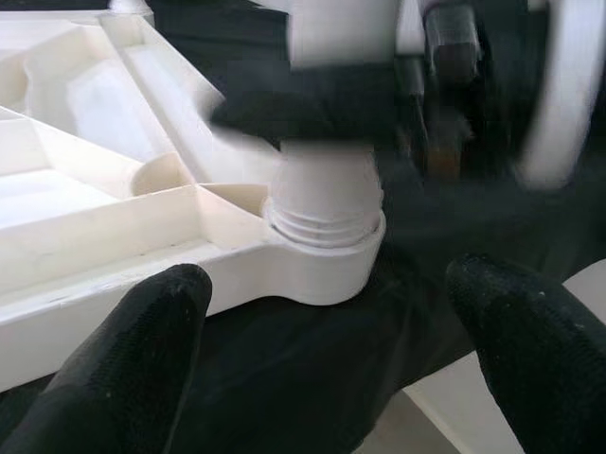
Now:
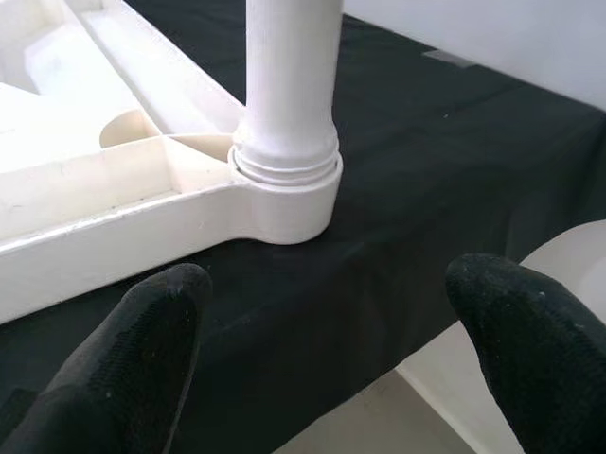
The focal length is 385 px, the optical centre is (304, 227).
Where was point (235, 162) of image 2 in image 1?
[270, 217]
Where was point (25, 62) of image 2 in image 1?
[66, 97]
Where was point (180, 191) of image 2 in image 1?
[211, 240]
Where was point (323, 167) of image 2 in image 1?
[363, 228]
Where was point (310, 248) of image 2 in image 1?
[342, 308]
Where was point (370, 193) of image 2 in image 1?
[407, 248]
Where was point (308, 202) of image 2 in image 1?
[345, 265]
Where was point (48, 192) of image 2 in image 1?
[77, 241]
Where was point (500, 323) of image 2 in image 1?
on the gripper
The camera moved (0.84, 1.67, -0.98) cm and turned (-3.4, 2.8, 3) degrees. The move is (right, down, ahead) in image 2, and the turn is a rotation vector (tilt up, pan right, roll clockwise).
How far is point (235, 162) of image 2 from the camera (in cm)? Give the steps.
Same point in image 1: (270, 217)
Lens distortion: small
Corrected for the turn = (270, 217) rotated by (3.4, -2.8, -3) degrees = (250, 196)
Parallax in y = 196 - 162 = 34 px
Pixels from centre = 196 - 227 = -31 px
Depth = (focal length * move down - pixels from centre * move ahead) / parallax = (385 * 1.67 - (-31) * (-0.98)) / 34 = (642.95 - 30.38) / 34 = 612.57 / 34 = 18.0 cm
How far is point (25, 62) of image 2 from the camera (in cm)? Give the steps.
Same point in image 1: (66, 97)
Lens distortion: small
Corrected for the turn = (66, 97) rotated by (3.4, -2.8, -3) degrees = (26, 80)
Parallax in y = 80 - 62 = 18 px
Pixels from centre = 80 - 227 = -147 px
Depth = (focal length * move down - pixels from centre * move ahead) / parallax = (385 * 1.67 - (-147) * (-0.98)) / 18 = (642.95 - 144.06) / 18 = 498.89 / 18 = 27.7 cm
